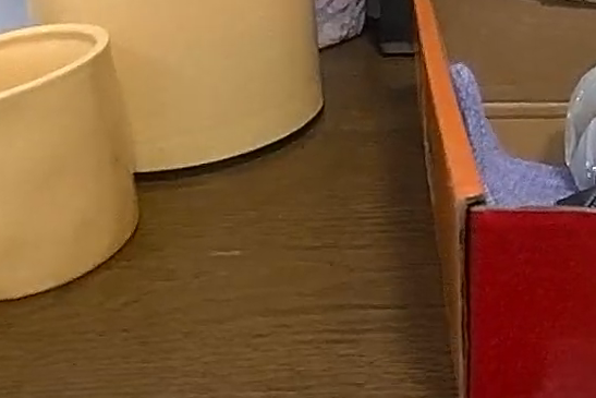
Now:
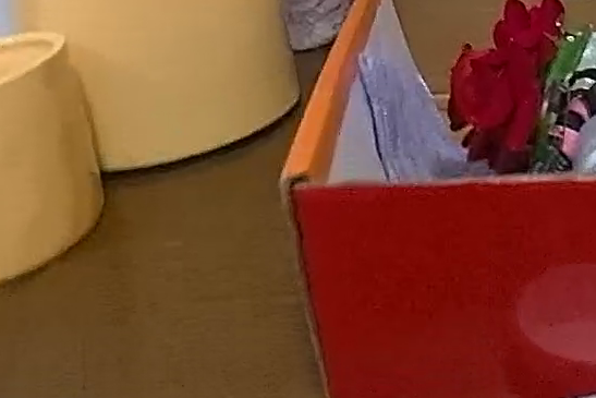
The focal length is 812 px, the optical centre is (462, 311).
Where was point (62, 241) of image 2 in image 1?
[106, 249]
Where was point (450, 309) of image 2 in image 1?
out of view
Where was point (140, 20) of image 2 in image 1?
[179, 15]
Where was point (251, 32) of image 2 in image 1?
[286, 32]
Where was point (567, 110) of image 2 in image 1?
out of view
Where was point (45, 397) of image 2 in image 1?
out of view
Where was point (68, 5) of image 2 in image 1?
out of view
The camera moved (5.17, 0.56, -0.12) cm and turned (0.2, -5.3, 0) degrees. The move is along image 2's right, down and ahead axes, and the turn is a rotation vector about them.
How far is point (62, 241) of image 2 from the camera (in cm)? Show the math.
In image 1: (106, 249)
Lens distortion: too large to triangulate
Estimated depth ≈ 29.4 cm
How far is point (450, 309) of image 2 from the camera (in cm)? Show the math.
In image 1: out of view, so can't triangulate
Estimated depth ≈ 18.3 cm
